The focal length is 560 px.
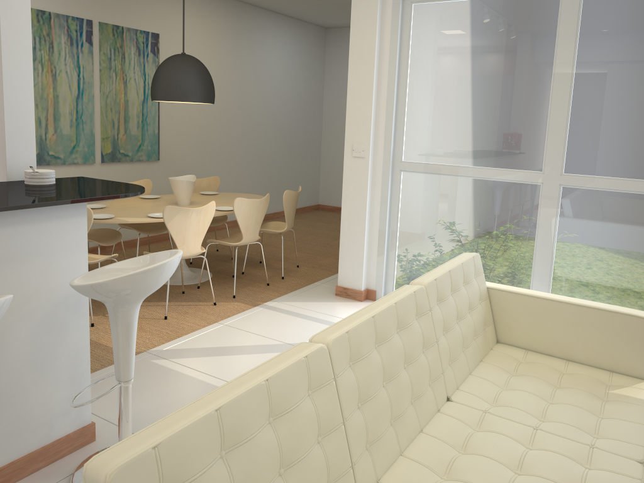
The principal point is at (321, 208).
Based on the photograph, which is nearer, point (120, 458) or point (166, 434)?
point (120, 458)

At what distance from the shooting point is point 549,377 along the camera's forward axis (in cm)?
262

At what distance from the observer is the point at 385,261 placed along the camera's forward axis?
4.97 meters

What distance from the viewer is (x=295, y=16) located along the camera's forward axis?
875 centimetres

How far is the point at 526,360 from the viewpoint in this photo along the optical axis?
2823 mm

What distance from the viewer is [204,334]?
4.08 m

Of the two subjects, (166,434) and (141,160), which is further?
(141,160)

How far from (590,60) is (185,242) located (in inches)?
131

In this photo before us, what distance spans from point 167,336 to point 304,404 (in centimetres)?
275

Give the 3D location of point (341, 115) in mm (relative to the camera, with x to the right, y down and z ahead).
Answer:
(335, -1626, 9711)

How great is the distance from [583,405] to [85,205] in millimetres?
2344

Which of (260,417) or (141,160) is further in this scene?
(141,160)

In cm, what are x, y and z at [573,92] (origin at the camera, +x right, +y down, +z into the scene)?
(183, -85, 405)

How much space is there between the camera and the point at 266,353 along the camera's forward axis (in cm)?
380

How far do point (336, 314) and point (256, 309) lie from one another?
0.67 metres

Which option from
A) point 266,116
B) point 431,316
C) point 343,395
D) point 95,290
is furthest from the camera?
point 266,116

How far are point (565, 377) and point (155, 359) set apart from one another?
246cm

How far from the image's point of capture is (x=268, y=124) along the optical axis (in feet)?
28.3

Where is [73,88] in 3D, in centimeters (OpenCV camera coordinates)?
(-257, -124, 575)

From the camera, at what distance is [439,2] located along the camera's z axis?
4504 mm

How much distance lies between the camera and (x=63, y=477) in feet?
7.96

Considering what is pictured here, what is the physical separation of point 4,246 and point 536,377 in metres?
2.39

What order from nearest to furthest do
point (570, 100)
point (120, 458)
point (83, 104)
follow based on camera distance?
point (120, 458), point (570, 100), point (83, 104)
